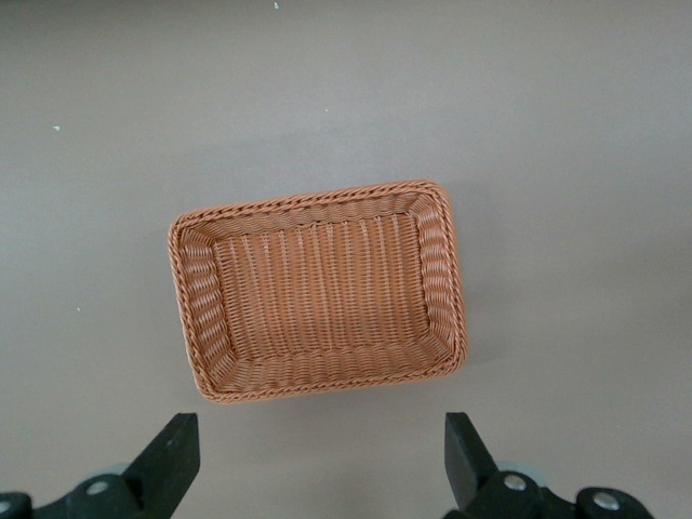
> From the camera's point of view, which is nearer: the surface at [142, 317] or the surface at [447, 214]? Return JSON.
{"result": "surface at [447, 214]"}
> Tell me how far into the scene the surface at [500, 403] sits, measured from the camera. (in millimetres) Return JSON.
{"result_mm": 583}
> Along the viewing direction, how far away is the surface at [504, 239] in millimetres? Return JSON.
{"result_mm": 560}
